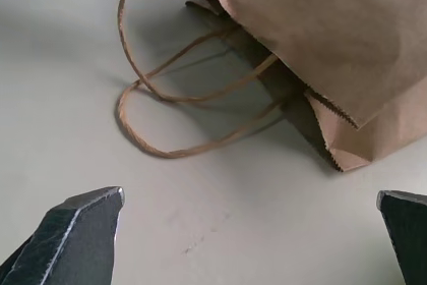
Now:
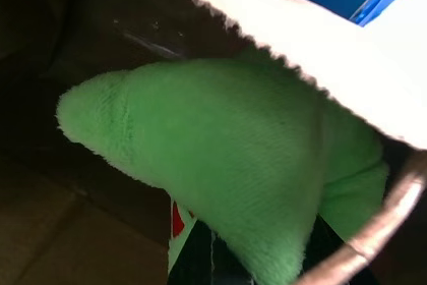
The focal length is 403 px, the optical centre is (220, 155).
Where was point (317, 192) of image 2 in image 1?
out of view
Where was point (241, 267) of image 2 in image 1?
on the gripper
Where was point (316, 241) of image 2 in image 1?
on the gripper
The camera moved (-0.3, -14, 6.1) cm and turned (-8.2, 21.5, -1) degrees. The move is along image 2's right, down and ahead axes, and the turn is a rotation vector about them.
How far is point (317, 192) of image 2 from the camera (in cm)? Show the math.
Match in image 1: out of view, so can't triangulate
Estimated depth: about 7.4 cm
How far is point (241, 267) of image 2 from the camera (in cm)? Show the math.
Match in image 1: it moves with the camera, so can't triangulate
Estimated depth: about 6.6 cm
